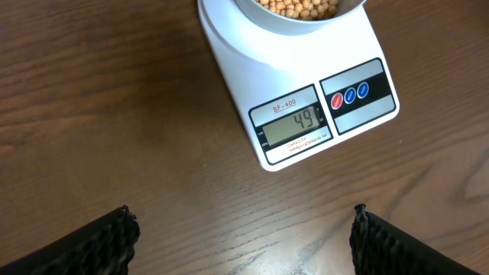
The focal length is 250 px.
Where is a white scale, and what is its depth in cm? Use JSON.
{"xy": [252, 69], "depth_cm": 22.0}
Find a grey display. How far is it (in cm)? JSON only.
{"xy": [294, 125], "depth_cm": 22.8}
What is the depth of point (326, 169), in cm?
24.8
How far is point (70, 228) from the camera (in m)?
0.218
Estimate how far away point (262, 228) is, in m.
0.237
